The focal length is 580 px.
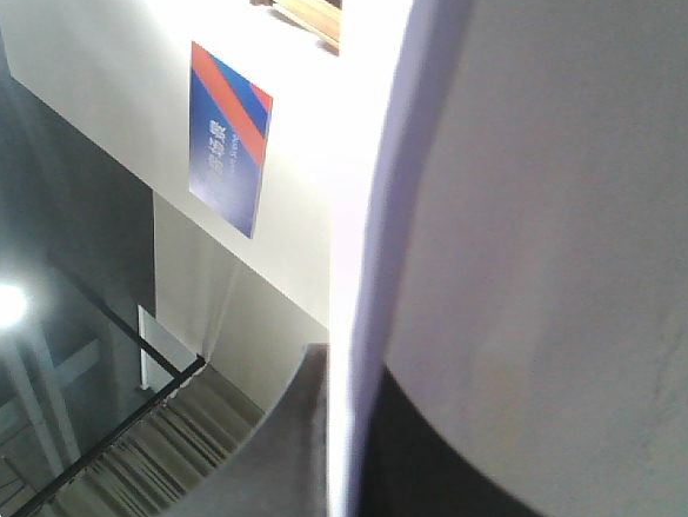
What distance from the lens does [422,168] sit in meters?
0.33

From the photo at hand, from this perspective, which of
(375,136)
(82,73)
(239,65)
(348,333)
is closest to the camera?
(348,333)

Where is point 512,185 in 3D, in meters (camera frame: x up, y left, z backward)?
(0.041, -0.094, -0.326)

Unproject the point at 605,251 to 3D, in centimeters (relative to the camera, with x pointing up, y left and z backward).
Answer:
(0.4, -13.1, -29.7)

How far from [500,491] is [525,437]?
0.26m

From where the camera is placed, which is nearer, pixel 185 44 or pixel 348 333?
pixel 348 333

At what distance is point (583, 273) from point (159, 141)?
5.869 feet

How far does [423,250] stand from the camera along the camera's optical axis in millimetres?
315

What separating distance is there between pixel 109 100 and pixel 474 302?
1.91 metres

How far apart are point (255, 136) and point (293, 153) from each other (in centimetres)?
13.3

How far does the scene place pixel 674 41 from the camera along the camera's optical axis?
0.868 ft

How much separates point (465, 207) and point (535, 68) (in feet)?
0.27

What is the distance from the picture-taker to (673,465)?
30.0 cm

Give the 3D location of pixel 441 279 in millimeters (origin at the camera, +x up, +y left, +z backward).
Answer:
(-12, -54, -323)

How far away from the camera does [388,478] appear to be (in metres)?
0.07

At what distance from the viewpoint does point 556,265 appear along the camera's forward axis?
0.31 metres

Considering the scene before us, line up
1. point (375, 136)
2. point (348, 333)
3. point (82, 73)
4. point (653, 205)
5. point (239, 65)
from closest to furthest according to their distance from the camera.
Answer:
point (348, 333) → point (375, 136) → point (653, 205) → point (239, 65) → point (82, 73)

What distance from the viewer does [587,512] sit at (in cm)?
30.8

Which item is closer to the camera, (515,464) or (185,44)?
(515,464)

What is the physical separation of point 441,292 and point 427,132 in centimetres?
9.0

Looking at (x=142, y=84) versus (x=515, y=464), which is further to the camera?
(x=142, y=84)

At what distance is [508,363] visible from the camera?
31.5cm

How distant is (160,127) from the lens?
184.5 centimetres
